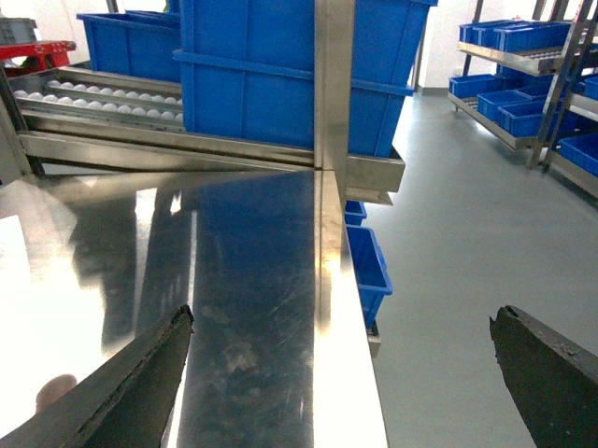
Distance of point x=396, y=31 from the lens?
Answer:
693 millimeters or so.
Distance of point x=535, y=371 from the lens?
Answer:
80 millimeters or so.
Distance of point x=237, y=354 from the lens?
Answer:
349 millimeters or so.
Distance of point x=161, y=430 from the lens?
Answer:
89 millimeters or so.
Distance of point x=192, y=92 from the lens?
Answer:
771 millimeters or so.
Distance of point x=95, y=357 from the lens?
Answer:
346 millimeters or so.
